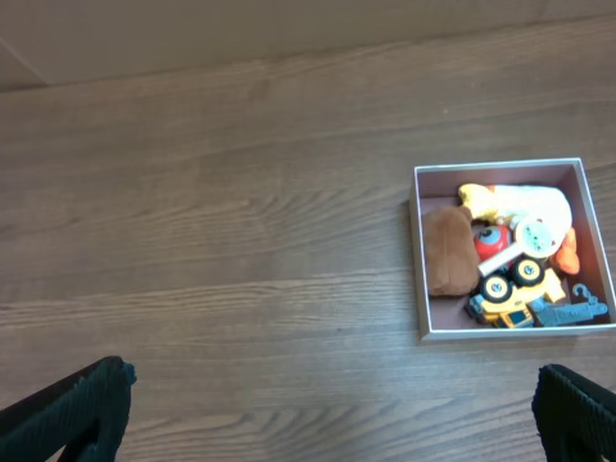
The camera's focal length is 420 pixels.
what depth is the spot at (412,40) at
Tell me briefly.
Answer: I'd say 0.659 m.
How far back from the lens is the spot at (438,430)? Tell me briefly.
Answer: Its depth is about 0.468 m.
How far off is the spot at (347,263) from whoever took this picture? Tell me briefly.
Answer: 0.551 m.
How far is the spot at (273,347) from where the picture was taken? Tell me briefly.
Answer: It's 0.528 m away.
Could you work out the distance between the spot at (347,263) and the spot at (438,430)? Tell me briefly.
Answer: That's roughly 0.226 m.
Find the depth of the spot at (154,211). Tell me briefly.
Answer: It's about 0.620 m away.
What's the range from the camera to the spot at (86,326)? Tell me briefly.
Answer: 0.574 m.
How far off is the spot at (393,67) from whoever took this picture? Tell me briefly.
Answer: Estimated at 0.647 m.
